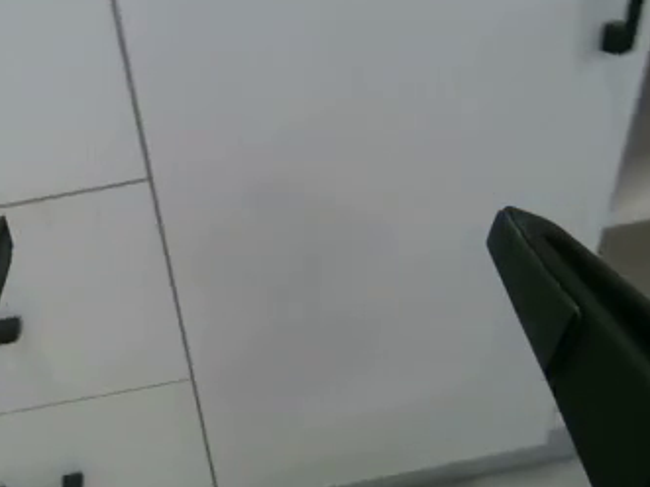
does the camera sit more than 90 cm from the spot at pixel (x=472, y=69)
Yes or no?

no

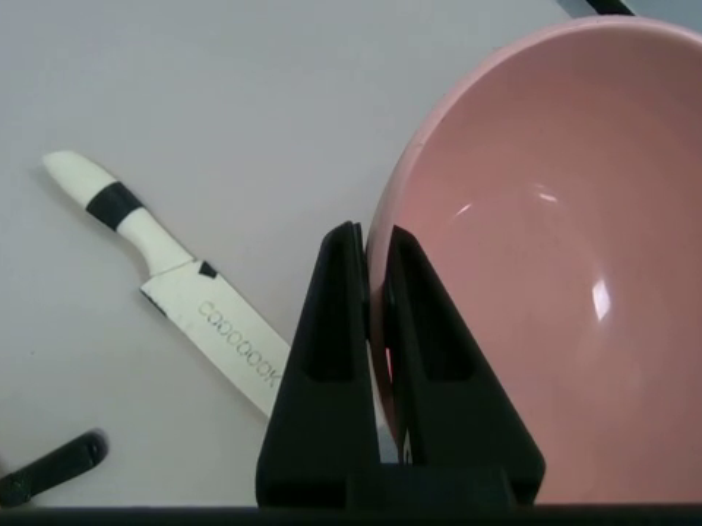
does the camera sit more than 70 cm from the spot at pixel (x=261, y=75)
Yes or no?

no

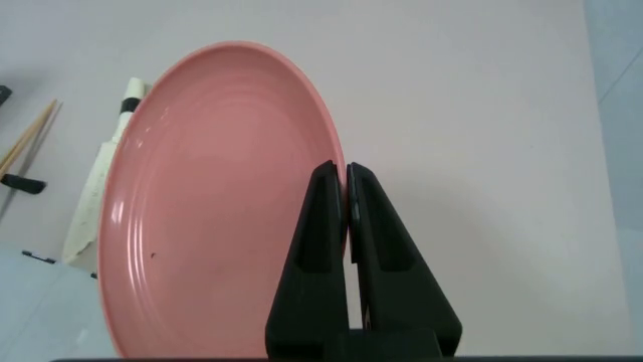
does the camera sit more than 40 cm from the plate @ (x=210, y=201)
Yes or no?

no

